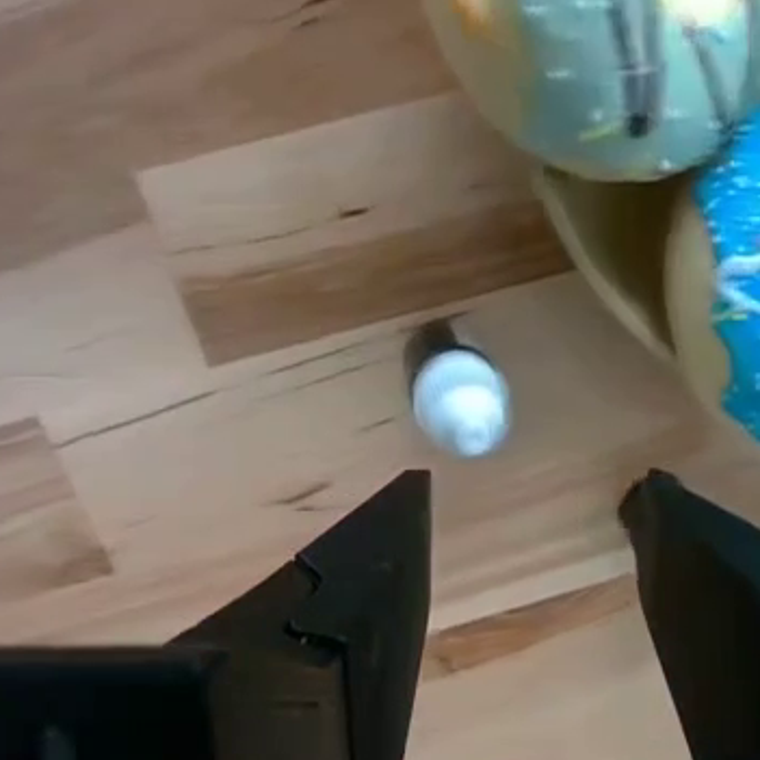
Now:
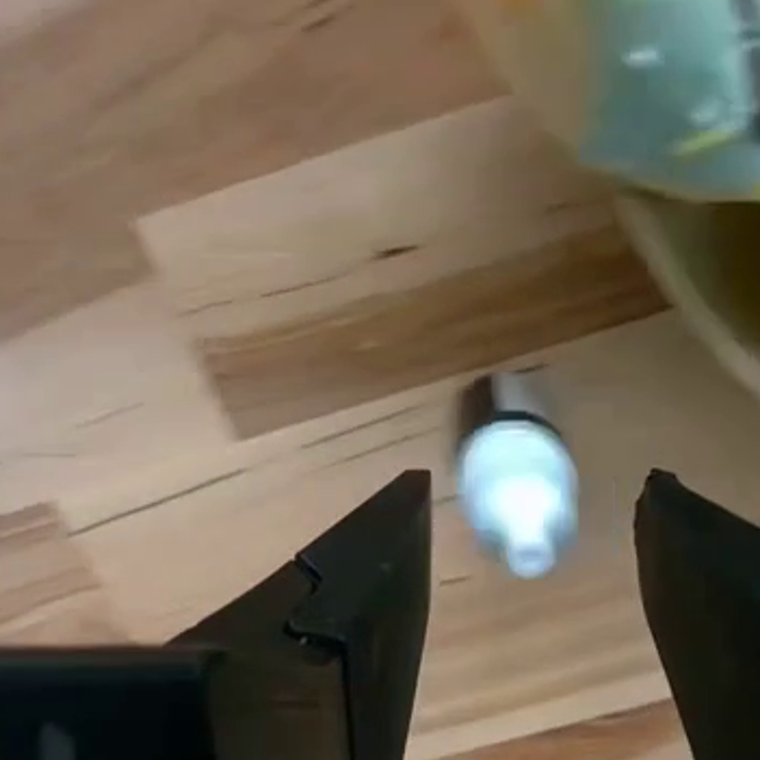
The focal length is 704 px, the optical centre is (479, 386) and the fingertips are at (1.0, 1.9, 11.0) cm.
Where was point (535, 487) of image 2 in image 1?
[478, 392]
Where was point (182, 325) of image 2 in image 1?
[166, 266]
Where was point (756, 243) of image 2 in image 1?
[632, 223]
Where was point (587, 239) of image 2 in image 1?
[505, 210]
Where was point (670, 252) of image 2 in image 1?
[570, 219]
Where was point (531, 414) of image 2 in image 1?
[472, 347]
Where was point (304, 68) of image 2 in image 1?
[290, 58]
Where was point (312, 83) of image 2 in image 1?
[297, 70]
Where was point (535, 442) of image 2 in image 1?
[477, 366]
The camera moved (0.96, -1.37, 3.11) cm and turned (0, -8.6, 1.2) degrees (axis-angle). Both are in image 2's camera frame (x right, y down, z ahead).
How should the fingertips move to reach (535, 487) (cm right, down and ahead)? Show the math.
In image 1: (478, 392)
Lens distortion: small
Corrected for the turn = (478, 392) rotated by (0, 8.6, -1.2) degrees = (585, 391)
Parallax in y = 391 - 487 = -96 px
Pixels from centre = 391 - 386 = 5 px
Depth = (focal length * move down - pixels from centre * move ahead) / parallax = (704 * (-1.37) - 5 * 3.11) / (-96) = (-964.48 - 15.55) / (-96) = -980.03 / (-96) = 10.2 cm
Right of the camera = (x - centre x) * depth / focal length = (535 - 479) * 10.2 / 704 = 0.8 cm
Down from the camera = (y - centre y) * depth / focal length = (487 - 386) * 10.2 / 704 = 1.5 cm
Offset = (right, down, depth) - fingertips = (0.8, 1.5, 10.2) - (1.0, 1.9, 11.0) = (-0.2, -0.4, -0.8) cm
If I closed now, would that point be between the fingertips? yes
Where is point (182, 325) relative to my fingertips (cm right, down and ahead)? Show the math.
In image 1: (166, 266)
Lens distortion: small
Corrected for the turn = (166, 266) rotated by (0, 8.6, -1.2) degrees = (283, 277)
Parallax in x = 283 - 182 = 101 px
Pixels from centre = 283 - 479 = -196 px
Depth = (focal length * move right - pixels from centre * move ahead) / parallax = (704 * 0.96 - (-196) * 3.11) / 101 = (675.84 - (-609.56)) / 101 = 1285.4 / 101 = 12.7 cm
Right of the camera = (x - centre x) * depth / focal length = (182 - 479) * 12.7 / 704 = -5.4 cm
Down from the camera = (y - centre y) * depth / focal length = (325 - 386) * 12.7 / 704 = -1.1 cm
Offset = (right, down, depth) - fingertips = (-5.4, -1.1, 12.7) - (1.0, 1.9, 11.0) = (-6.4, -3.0, 1.7) cm
If I closed now, would that point be between the fingertips? no
